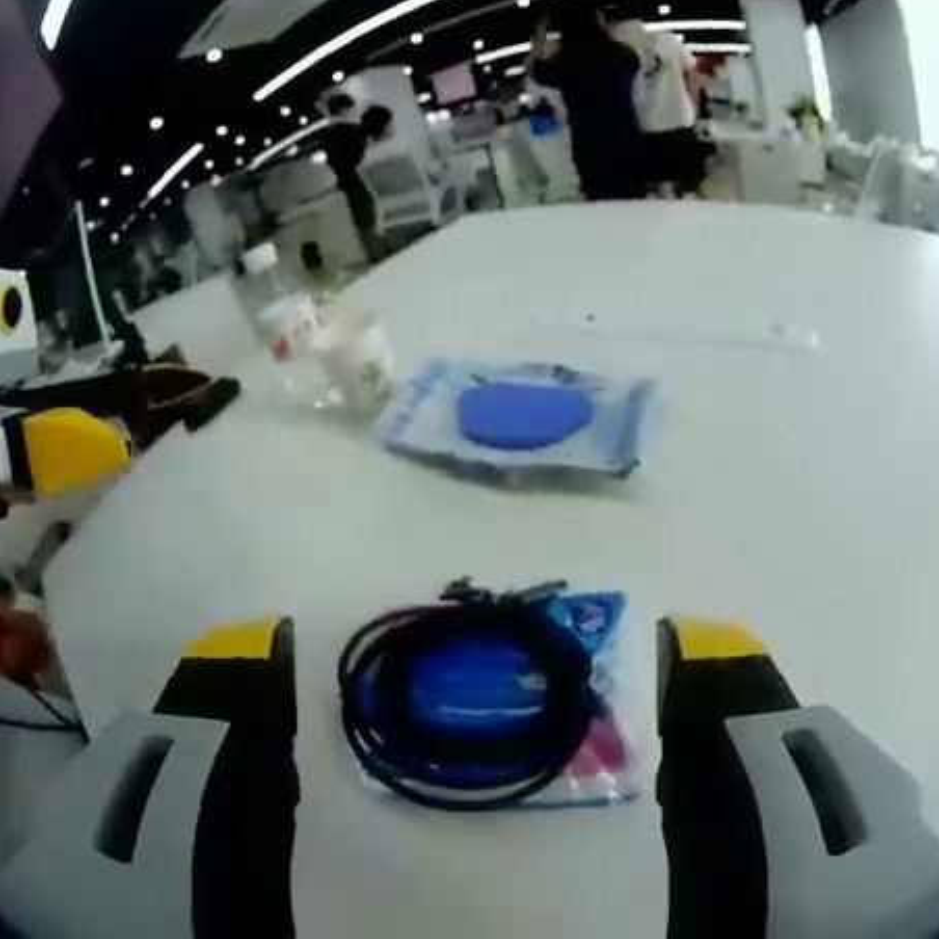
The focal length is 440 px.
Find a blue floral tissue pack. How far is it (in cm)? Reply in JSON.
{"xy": [493, 420], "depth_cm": 32.5}
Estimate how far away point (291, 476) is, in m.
0.360
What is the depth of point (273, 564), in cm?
28.5
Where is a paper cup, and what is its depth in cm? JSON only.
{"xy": [350, 347], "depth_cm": 35.5}
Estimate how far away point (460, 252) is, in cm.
76.7
